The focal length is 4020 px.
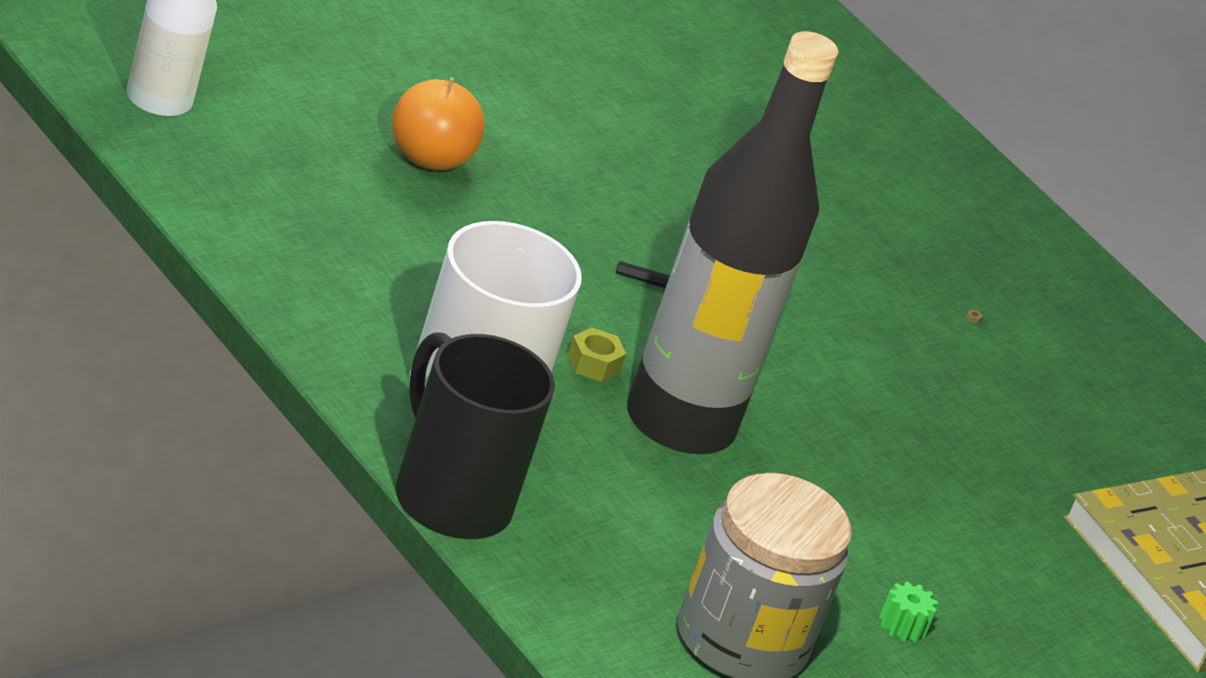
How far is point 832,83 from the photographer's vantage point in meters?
3.039

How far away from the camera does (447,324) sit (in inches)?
100.43

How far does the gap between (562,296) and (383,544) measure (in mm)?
1076

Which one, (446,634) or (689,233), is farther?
(446,634)

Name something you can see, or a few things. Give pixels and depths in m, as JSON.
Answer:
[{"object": "mug", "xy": [471, 432], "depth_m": 2.447}, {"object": "nut", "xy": [596, 354], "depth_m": 2.657}]

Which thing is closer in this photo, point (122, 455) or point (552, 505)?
point (552, 505)

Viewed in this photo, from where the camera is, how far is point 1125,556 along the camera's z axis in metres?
2.636

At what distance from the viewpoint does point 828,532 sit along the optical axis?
95.41 inches

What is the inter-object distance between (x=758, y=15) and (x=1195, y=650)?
2.366ft

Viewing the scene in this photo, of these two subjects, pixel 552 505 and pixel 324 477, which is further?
pixel 324 477

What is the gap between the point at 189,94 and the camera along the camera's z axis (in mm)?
2772

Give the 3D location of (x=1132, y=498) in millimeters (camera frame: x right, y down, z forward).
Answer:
(354, 107, 2683)

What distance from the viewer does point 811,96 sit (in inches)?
98.01

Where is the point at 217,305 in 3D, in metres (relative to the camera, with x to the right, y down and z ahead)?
(-0.253, -0.022, 2.630)

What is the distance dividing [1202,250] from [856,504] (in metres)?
1.928

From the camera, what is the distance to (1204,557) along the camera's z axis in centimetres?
265.2

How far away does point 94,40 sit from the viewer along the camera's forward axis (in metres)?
2.821

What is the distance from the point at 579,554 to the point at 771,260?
0.221 m
